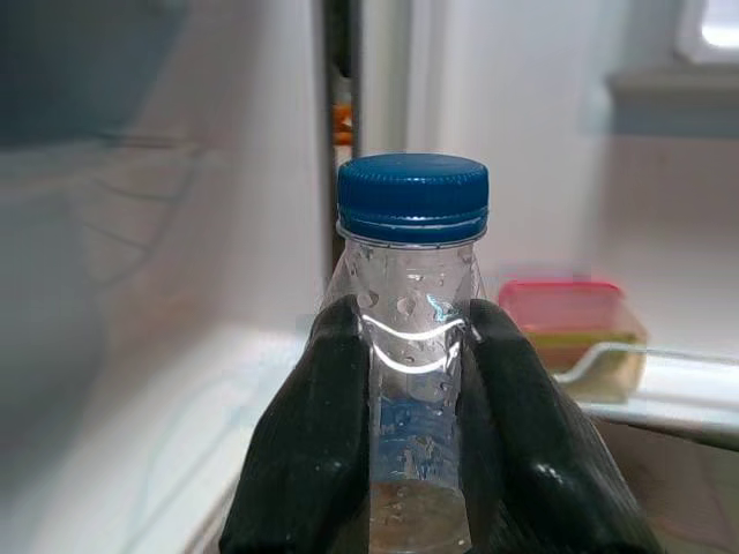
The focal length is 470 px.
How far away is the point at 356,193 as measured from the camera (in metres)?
0.081

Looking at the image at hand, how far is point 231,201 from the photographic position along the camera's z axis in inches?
16.25

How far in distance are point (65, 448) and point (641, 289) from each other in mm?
462

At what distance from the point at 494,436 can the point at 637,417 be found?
0.339m

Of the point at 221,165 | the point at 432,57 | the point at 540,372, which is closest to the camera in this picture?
the point at 540,372

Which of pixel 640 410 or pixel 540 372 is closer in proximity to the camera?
pixel 540 372

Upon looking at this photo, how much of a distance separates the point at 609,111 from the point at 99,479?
435mm

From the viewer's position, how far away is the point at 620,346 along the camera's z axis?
1.091 feet

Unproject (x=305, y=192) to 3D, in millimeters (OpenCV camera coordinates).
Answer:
(-57, -71, 393)

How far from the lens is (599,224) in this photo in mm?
355

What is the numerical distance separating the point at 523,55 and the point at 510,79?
0.053 ft

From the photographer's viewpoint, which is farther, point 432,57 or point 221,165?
point 221,165

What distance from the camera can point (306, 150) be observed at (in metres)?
0.376

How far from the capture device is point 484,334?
8.0 centimetres

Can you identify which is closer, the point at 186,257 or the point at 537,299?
the point at 537,299

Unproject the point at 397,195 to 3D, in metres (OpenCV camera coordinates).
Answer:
(0.004, -0.013, 0.077)

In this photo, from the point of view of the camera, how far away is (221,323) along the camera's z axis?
0.475 meters

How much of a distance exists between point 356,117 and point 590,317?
22.6 cm

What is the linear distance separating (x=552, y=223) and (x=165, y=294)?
1.210 feet

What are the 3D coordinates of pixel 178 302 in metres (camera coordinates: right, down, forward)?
(-0.198, 0.026, 0.475)

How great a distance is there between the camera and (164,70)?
37.0 centimetres

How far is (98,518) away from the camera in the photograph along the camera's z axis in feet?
0.992

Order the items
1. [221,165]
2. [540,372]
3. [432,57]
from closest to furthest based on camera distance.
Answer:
[540,372], [432,57], [221,165]
